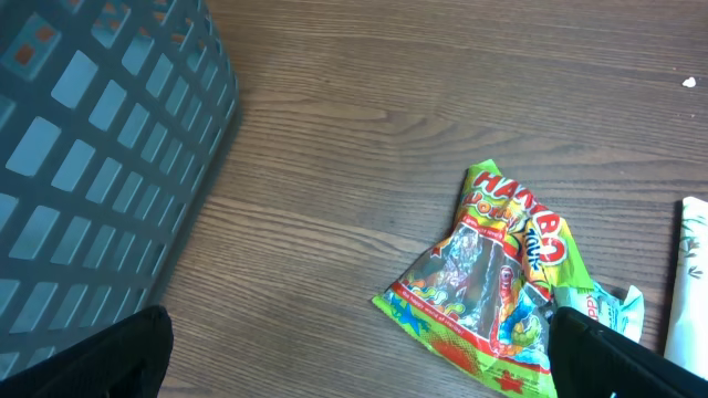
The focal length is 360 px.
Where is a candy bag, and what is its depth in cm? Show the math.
Location: (468, 300)
Edges: (452, 362), (560, 217)
Apparent size = sqrt((560 - 452)^2 + (362 - 217)^2) = 181 px
Real size: about 13.5 cm
Depth = focal length * real size / apparent size = 360 * 13.5 / 181 = 26.9 cm
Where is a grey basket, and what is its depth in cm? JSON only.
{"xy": [118, 87], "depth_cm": 19.7}
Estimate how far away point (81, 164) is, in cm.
18.8
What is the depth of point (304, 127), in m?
0.365
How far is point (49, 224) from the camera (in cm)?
17.9
